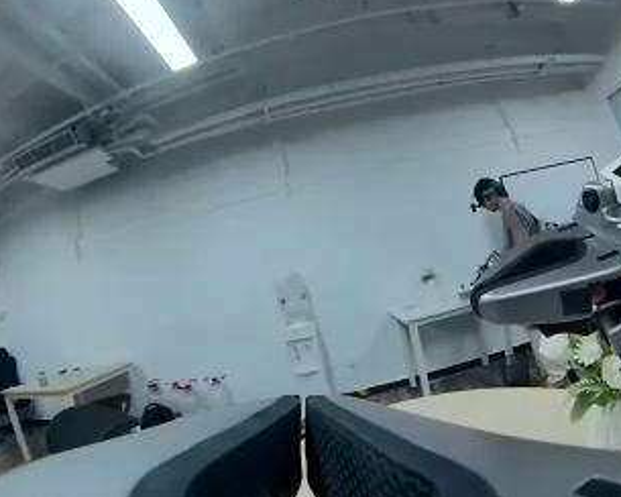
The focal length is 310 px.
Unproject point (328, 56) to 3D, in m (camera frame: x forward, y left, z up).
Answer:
(2.778, -0.198, 1.924)

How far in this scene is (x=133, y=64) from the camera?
2350mm

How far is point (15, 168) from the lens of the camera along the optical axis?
2390mm

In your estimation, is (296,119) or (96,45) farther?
(296,119)

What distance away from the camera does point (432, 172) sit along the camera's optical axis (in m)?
2.836

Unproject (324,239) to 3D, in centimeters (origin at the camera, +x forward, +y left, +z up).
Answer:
(281.4, -13.2, 8.4)

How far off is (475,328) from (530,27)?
333.7 centimetres

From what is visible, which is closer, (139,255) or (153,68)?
(153,68)

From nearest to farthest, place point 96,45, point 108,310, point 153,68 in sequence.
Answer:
1. point 96,45
2. point 153,68
3. point 108,310

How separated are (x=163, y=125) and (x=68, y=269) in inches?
78.55

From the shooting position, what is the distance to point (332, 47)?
2.776m

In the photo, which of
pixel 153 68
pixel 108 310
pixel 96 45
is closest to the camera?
pixel 96 45

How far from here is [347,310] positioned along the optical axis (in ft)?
8.933

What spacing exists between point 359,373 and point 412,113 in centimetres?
259.2

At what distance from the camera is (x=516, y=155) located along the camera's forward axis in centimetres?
280.5

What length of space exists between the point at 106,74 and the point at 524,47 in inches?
166.17

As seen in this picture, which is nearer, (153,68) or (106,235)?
(153,68)

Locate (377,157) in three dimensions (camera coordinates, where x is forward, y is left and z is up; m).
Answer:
(2.885, -0.654, 0.876)

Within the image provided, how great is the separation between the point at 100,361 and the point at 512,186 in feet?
14.888

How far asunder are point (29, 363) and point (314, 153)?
4.242 metres

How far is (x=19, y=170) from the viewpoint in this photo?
2.260 m

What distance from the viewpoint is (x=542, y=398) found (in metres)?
0.685

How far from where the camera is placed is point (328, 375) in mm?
2654
